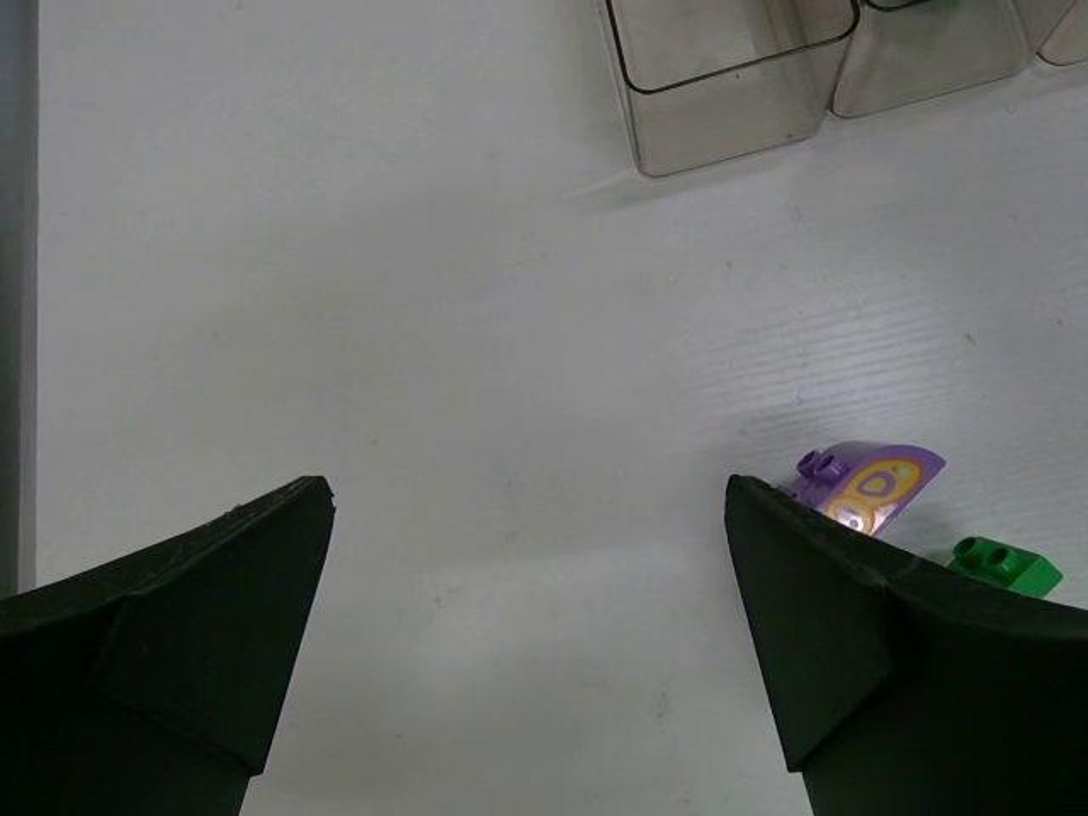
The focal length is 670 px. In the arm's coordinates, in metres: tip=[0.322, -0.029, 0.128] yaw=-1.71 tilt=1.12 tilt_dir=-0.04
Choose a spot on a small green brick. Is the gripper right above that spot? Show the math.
Small green brick: at (1010, 568)
Going straight down, the gripper lands at: (596, 522)
Offset right in the image ~ 0.131 m
Offset up in the image ~ -0.019 m
Image right, in the arm's axes = (cos(yaw), sin(yaw)) = (cos(-1.71), sin(-1.71)) = (-0.139, -0.990)
Image up, in the arm's axes = (-sin(yaw), cos(yaw)) = (0.990, -0.139)
Move = offset right * image right + offset up * image up = 0.131 * (-0.139, -0.990) + (-0.019) * (0.990, -0.139) = (-0.037, -0.127) m
Target = tip + move = (0.322, -0.029) + (-0.037, -0.127) = (0.285, -0.156) m
Length of the move = sqrt((-0.037)**2 + (-0.127)**2) = 0.132 m
Lined up (within 0.02 m)? 0.132 >= 0.02, so no
